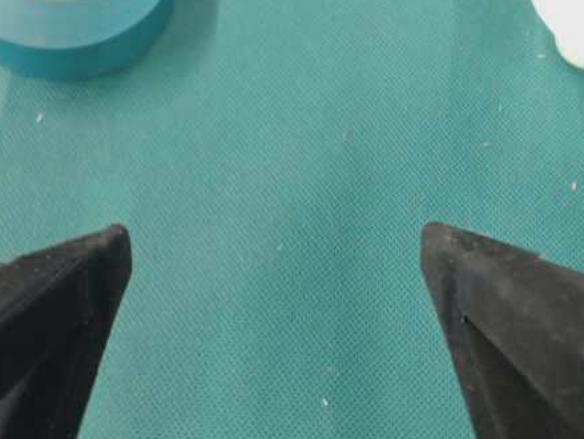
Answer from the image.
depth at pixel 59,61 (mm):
255
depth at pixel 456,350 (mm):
138
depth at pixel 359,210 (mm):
261
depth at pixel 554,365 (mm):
98
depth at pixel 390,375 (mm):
244
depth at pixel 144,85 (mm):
269
